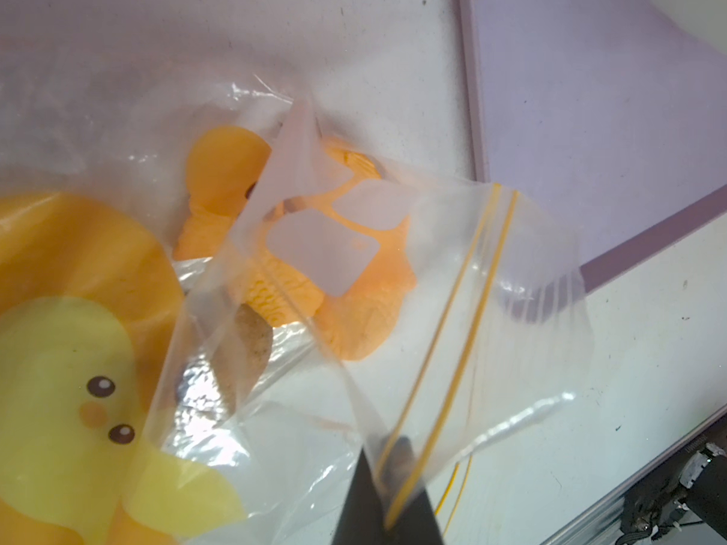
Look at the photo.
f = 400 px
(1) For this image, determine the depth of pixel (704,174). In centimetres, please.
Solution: The range from the camera to pixel (704,174) is 25.7 cm.
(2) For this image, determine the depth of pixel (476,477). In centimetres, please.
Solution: The range from the camera to pixel (476,477) is 27.8 cm.
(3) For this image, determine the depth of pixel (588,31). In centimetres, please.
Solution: The range from the camera to pixel (588,31) is 17.5 cm.
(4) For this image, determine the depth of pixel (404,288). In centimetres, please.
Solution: The range from the camera to pixel (404,288) is 17.7 cm.
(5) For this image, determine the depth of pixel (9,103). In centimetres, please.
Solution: The range from the camera to pixel (9,103) is 11.1 cm.
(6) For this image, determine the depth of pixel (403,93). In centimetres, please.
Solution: The range from the camera to pixel (403,93) is 15.3 cm.
